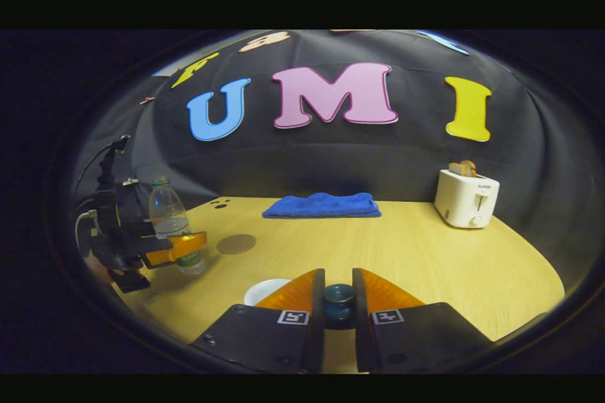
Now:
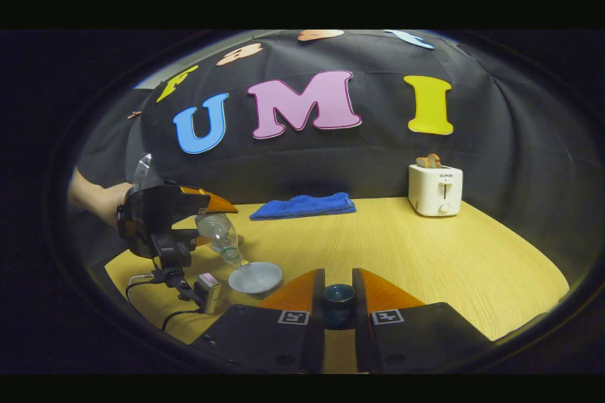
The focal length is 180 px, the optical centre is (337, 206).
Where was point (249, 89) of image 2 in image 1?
[274, 75]
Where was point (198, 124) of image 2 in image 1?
[213, 109]
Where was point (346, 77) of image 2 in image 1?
[384, 70]
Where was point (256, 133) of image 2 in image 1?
[278, 122]
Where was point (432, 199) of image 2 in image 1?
[465, 210]
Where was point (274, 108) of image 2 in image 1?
[301, 96]
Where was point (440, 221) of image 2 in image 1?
[468, 233]
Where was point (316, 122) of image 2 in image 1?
[347, 115]
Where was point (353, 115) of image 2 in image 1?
[389, 111]
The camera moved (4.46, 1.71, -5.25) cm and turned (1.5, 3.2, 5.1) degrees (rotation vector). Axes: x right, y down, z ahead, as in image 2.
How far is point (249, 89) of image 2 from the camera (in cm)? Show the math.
Same point in image 1: (274, 75)
Lens distortion: too large to triangulate
Estimated depth ~ 49.9 cm
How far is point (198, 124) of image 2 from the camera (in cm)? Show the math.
Same point in image 1: (213, 109)
Lens distortion: too large to triangulate
Estimated depth ~ 53.8 cm
